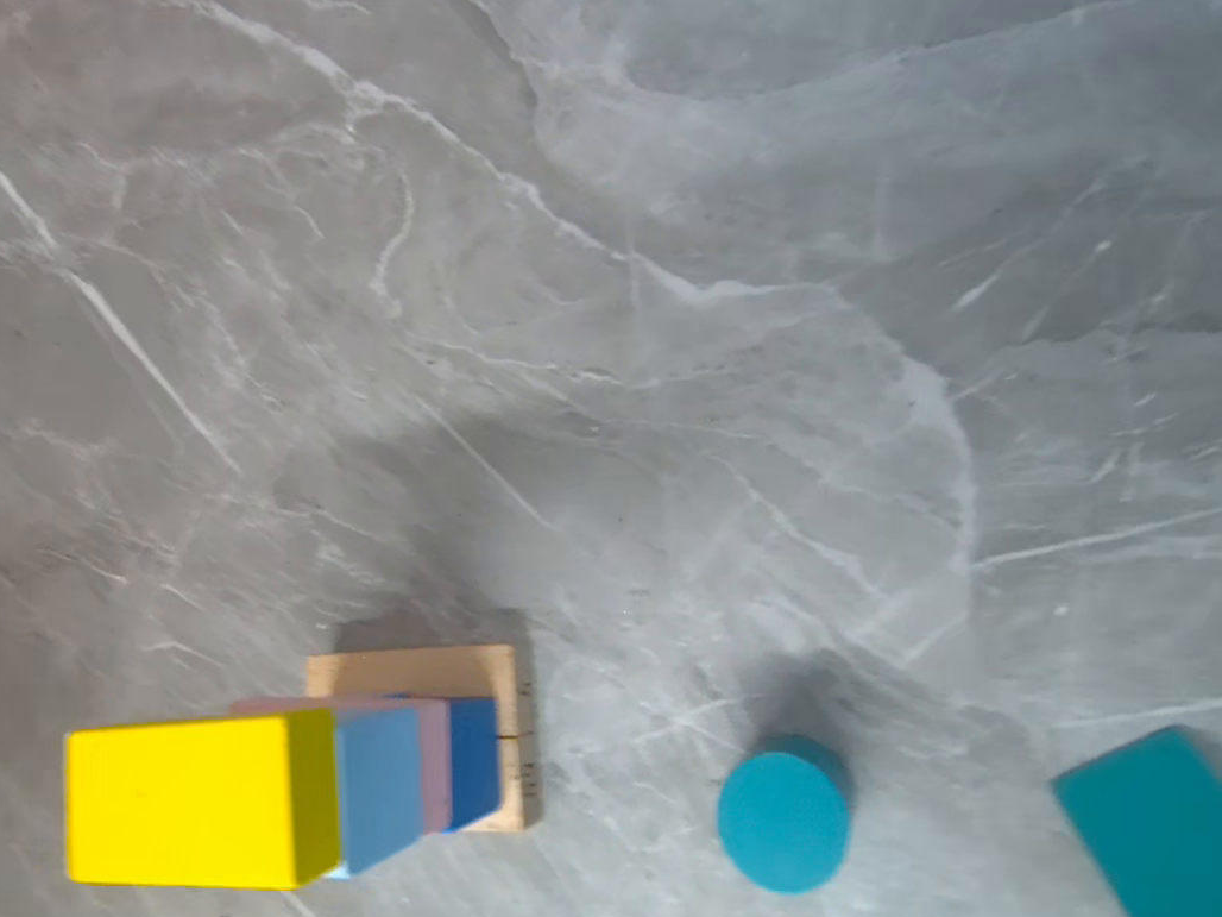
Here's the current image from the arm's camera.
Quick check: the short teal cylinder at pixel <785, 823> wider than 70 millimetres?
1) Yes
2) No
2) No
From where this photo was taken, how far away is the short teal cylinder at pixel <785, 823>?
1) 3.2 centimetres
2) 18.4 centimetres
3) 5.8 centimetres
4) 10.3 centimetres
2) 18.4 centimetres
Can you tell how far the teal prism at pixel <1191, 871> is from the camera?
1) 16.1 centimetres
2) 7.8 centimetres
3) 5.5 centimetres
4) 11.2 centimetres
1) 16.1 centimetres
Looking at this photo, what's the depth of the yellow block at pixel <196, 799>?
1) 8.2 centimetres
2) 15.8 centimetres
2) 15.8 centimetres
